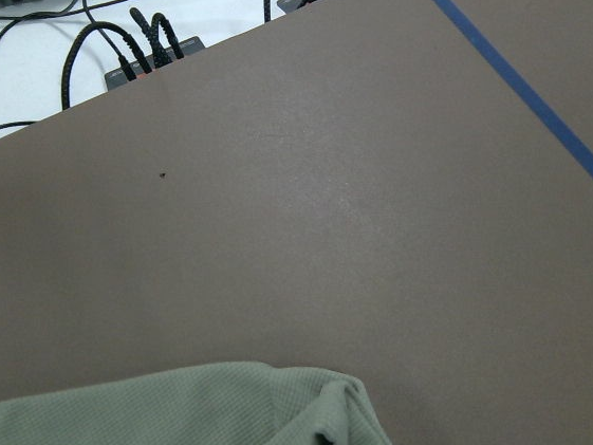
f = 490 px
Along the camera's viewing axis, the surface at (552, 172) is 269 mm out.
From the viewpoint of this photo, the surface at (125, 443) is 229 mm away.
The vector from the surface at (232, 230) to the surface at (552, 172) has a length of 179 mm.
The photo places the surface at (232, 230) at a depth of 271 mm.
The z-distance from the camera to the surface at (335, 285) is 252 mm.
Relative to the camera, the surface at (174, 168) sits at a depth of 292 mm.
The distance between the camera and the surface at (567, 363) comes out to 227 mm.
